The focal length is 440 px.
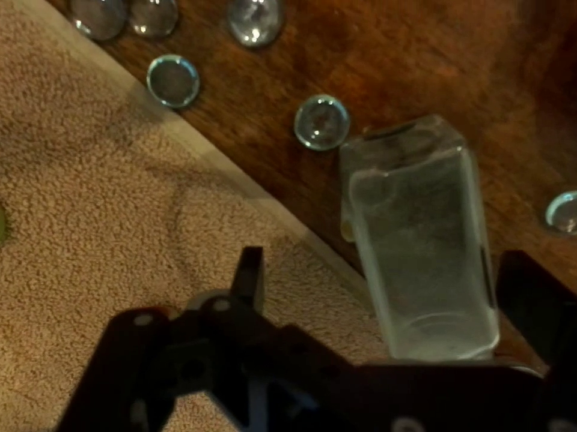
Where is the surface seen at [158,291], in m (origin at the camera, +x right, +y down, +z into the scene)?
(-0.059, 0.035, 0.202)

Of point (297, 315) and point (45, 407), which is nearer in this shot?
point (297, 315)

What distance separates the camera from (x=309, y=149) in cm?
17.5

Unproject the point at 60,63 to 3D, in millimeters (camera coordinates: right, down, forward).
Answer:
(-85, -57, 165)

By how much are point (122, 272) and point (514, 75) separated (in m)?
0.18

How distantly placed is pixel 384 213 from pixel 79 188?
125mm

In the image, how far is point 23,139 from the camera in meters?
0.18

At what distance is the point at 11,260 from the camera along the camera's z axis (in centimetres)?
20.0

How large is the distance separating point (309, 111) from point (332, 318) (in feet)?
0.31

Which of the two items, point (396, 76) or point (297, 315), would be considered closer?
point (396, 76)

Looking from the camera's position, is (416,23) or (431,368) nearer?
(431,368)

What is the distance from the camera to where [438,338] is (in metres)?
0.15

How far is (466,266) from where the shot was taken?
0.468 feet

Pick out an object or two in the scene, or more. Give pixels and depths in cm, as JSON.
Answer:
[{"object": "tan cloth", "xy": [58, 239], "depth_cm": 19.5}]

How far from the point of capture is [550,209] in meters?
0.18

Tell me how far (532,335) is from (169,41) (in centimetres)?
15.8

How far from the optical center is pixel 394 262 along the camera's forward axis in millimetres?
144

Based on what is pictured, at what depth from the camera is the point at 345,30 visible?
157 mm
